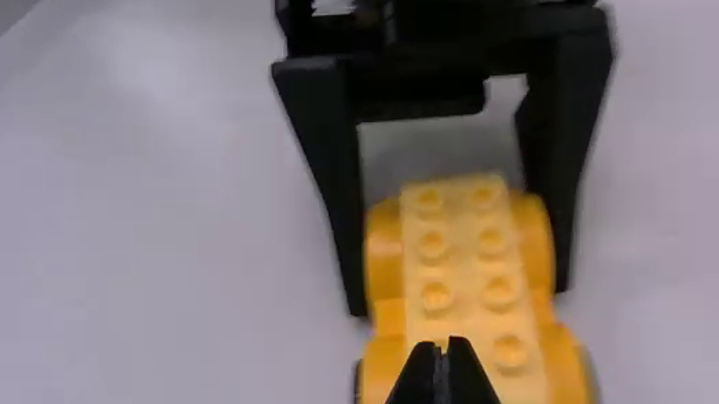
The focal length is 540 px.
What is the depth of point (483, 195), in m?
0.165
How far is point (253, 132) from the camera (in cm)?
24.5
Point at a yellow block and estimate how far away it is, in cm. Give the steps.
Pixel: (458, 252)
Opposite edges: (375, 324), (570, 334)
Apparent span = √((570 - 375)² + (334 - 324)²) = 195 px
True span ≈ 5.3 cm
Distance = focal length · true span / apparent span = 540 · 5.3 / 195 = 14.7 cm
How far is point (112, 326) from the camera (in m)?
0.177
